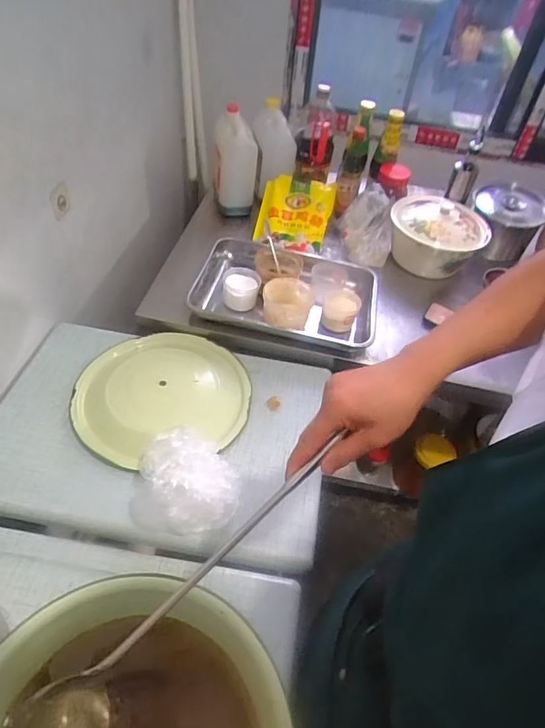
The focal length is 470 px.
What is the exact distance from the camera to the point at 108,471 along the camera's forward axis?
753 mm

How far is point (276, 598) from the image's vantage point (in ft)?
2.11

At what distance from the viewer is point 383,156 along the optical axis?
3.825 ft

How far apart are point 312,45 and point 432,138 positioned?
43.2cm

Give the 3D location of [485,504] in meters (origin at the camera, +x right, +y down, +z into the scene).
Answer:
(0.120, 0.079, 0.267)

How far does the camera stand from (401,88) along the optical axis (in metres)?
1.51

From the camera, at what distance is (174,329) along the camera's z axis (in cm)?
95.1

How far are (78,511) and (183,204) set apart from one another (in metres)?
1.07

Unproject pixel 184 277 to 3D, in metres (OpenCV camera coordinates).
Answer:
(-0.193, -0.188, 1.036)

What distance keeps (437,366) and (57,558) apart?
0.57 meters

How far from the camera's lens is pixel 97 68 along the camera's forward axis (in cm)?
93.3

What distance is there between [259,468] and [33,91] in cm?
90.9

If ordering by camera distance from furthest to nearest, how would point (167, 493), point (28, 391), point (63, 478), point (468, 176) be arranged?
point (468, 176), point (28, 391), point (63, 478), point (167, 493)

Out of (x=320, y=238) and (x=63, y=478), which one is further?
(x=320, y=238)

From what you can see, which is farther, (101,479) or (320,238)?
(320,238)

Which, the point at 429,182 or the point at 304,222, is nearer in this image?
the point at 304,222

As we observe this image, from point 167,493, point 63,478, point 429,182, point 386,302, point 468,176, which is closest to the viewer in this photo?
point 167,493

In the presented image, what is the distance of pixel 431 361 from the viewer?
1.393ft

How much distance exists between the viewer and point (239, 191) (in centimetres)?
116.7

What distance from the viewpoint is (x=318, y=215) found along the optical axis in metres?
1.12

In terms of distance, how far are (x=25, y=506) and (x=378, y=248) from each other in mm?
880

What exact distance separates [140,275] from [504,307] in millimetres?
1014

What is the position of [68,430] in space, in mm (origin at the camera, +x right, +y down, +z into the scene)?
(-343, 112, 798)
